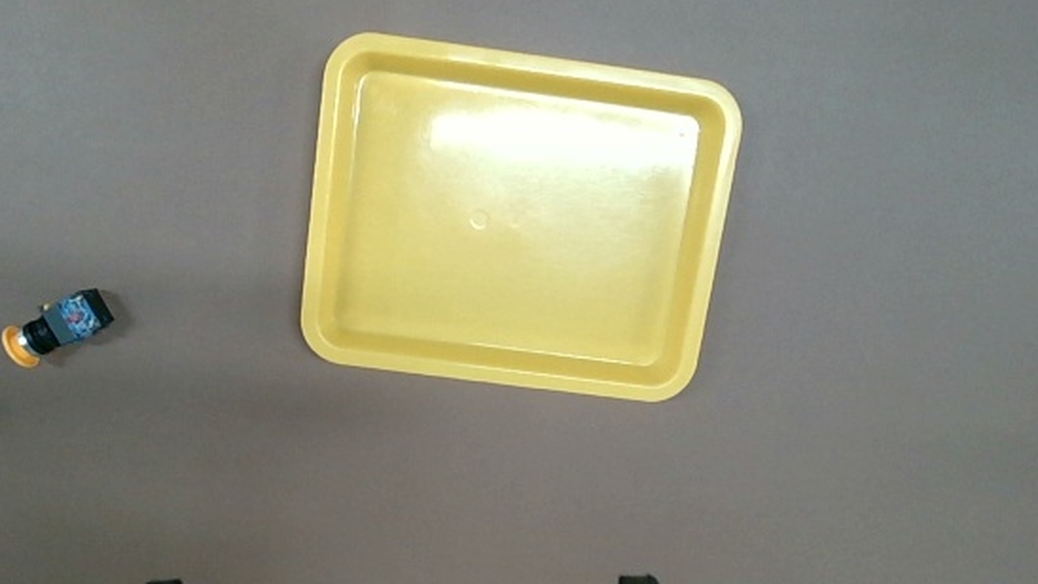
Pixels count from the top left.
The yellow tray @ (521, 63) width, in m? 0.333
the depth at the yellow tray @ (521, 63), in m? 0.576
